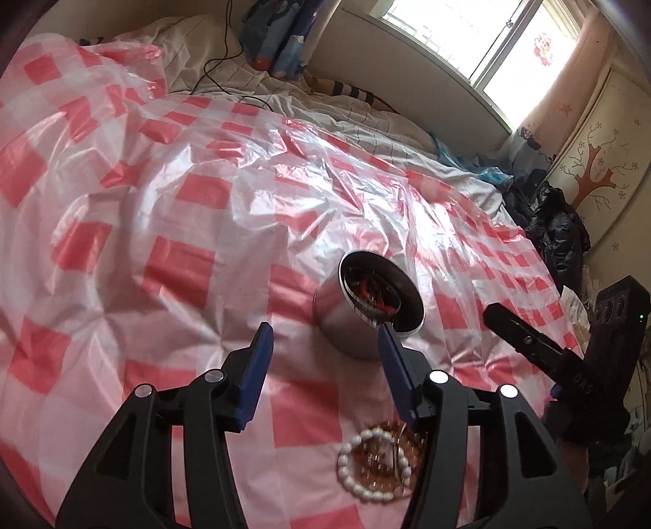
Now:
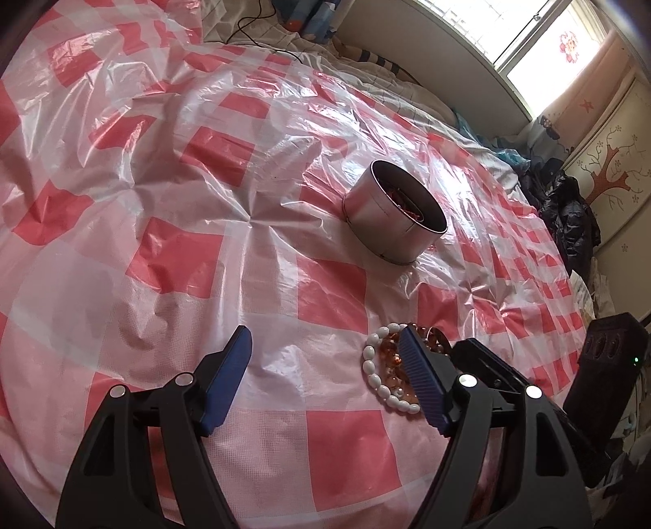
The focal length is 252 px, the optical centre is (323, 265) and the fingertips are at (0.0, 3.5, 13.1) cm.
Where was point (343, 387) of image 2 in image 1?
[319, 494]
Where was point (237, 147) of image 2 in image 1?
[196, 260]
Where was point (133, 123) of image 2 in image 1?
[90, 235]
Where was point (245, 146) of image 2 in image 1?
[206, 257]
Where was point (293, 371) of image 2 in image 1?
[274, 492]
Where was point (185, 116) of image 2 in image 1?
[140, 225]
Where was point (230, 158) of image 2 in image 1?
[191, 275]
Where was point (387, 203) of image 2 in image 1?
[356, 310]
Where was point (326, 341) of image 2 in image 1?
[302, 460]
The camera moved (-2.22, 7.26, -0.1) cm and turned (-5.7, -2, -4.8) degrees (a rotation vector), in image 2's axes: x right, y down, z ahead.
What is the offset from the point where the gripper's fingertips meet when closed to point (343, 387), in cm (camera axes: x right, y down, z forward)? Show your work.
Match in image 1: (319, 494)
Lens distortion: too large to triangulate
Estimated depth ≈ 13.3 cm
Right of the camera ≈ 1.2 cm
Down from the camera ≈ 7.1 cm
From the fingertips = (right, down, depth) - fingertips = (1.2, 7.1, 13.3) - (0.0, 3.5, 13.1) = (1.2, 3.6, 0.2) cm
Between the fingers? no
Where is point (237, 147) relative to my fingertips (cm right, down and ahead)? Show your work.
Match in image 1: (196, 260)
Lens distortion: too large to triangulate
Estimated depth ≈ 19.8 cm
Right of the camera ≈ -7.7 cm
Down from the camera ≈ -10.6 cm
From the fingertips = (right, down, depth) - fingertips = (-7.7, -10.6, 19.8) - (0.0, 3.5, 13.1) = (-7.7, -14.1, 6.7) cm
Between the fingers? no
